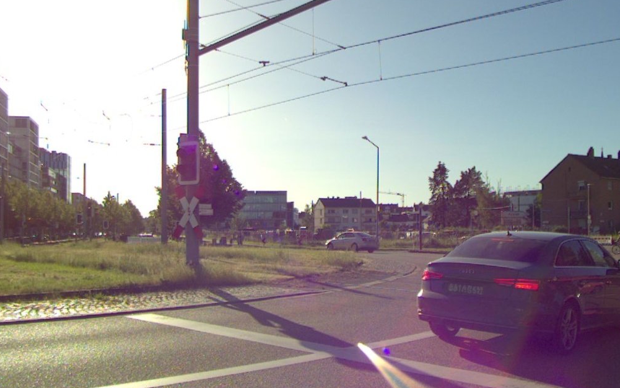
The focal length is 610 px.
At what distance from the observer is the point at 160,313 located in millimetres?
9210

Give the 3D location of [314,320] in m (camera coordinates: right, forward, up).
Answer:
(0.06, 9.02, -1.80)

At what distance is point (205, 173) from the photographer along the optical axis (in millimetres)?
77662

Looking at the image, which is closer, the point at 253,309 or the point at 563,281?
the point at 563,281

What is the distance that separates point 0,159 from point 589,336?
2545 inches

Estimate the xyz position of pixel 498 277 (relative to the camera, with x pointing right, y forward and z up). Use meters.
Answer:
(2.02, 6.79, -0.88)

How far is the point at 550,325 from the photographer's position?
7266mm

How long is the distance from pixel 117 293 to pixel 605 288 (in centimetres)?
783

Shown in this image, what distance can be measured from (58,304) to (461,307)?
6.39 metres

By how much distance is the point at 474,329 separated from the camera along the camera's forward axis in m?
6.80

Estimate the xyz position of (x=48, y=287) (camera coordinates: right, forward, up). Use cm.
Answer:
(-488, 1091, -167)

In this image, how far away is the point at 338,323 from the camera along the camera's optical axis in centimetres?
877

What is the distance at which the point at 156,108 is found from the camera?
33.2 meters

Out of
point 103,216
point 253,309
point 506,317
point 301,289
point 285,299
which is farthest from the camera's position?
point 103,216

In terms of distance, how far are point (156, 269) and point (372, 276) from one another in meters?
5.80

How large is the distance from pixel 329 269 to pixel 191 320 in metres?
9.51

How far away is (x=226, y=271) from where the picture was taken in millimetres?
14395

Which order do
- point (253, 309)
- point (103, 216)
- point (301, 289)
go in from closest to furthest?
1. point (253, 309)
2. point (301, 289)
3. point (103, 216)

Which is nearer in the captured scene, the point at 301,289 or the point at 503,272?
the point at 503,272

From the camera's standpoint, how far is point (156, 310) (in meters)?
9.78

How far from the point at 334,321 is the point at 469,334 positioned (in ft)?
6.22

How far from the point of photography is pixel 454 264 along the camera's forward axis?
6.98m

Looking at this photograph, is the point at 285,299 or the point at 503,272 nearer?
the point at 503,272
